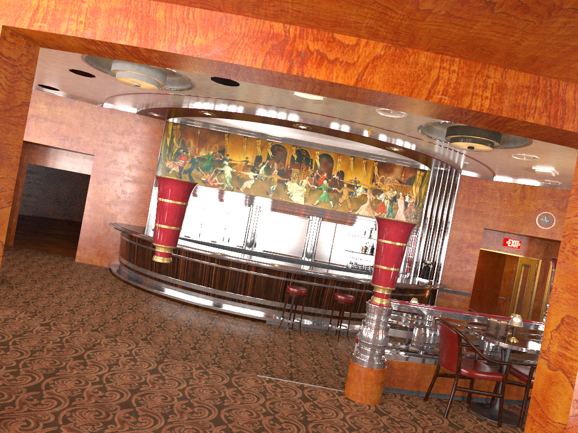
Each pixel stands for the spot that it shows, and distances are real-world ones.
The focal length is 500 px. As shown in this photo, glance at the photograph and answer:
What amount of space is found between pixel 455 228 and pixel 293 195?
3788mm

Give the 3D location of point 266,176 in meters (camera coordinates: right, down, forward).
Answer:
(-0.53, -1.09, 11.64)

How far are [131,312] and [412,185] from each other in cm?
700

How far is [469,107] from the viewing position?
209cm

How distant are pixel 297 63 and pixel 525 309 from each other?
39.0 ft

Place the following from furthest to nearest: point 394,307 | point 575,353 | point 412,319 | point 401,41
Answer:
1. point 412,319
2. point 394,307
3. point 575,353
4. point 401,41

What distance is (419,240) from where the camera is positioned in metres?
11.6

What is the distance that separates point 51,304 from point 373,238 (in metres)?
6.99

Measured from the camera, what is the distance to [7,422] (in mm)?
2898

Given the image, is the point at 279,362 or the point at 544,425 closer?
the point at 544,425

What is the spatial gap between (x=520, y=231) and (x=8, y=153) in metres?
10.9

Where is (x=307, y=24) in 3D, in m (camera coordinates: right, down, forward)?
(0.07, -0.80, 2.02)

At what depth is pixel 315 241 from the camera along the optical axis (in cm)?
1172

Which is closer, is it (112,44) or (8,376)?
(112,44)

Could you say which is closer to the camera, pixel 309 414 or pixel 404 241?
pixel 309 414

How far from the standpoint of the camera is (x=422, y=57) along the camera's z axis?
2074 mm

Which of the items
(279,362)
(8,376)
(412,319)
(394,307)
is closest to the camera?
(8,376)

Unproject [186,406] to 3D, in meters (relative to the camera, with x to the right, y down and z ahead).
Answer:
(-0.74, 1.31, 3.59)

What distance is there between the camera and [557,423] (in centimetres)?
223

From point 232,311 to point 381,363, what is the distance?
467cm

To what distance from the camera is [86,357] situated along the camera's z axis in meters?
4.21

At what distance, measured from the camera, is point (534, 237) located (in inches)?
453

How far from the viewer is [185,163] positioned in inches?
457
